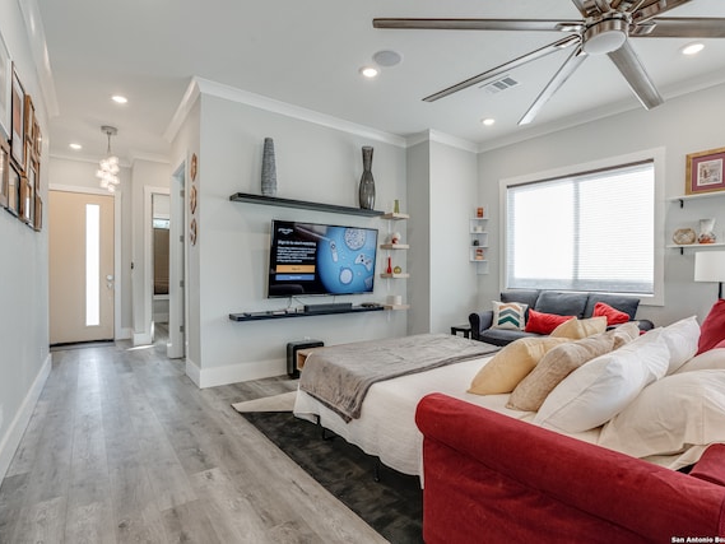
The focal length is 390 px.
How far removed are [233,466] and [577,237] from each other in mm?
4431

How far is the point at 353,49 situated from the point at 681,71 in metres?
3.01

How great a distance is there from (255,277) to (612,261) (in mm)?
3970

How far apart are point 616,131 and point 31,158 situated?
18.1ft

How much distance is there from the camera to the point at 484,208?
5.63 m

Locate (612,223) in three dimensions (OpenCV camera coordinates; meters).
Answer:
(2.83, -0.55, 4.38)

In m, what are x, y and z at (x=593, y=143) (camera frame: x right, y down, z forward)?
(2.67, -1.49, 4.49)

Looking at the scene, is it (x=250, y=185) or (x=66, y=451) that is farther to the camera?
(x=250, y=185)

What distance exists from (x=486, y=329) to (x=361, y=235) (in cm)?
188

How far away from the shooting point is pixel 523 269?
206 inches

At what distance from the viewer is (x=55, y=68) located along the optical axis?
3664mm

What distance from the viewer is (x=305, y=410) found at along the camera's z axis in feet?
8.97

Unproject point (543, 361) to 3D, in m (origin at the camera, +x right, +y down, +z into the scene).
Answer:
(0.78, 0.39, 1.69)

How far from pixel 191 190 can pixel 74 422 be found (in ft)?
7.75

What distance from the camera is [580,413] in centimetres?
136

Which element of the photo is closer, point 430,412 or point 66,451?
point 430,412

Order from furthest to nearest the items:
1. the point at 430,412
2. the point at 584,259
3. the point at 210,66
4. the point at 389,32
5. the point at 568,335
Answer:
the point at 584,259, the point at 210,66, the point at 389,32, the point at 568,335, the point at 430,412

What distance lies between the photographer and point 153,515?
6.24 ft

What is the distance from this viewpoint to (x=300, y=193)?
14.9ft

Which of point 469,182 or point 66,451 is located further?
point 469,182

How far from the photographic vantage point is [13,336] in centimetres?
254

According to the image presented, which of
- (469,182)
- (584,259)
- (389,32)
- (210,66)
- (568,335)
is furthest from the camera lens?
(469,182)

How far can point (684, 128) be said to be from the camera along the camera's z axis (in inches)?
148
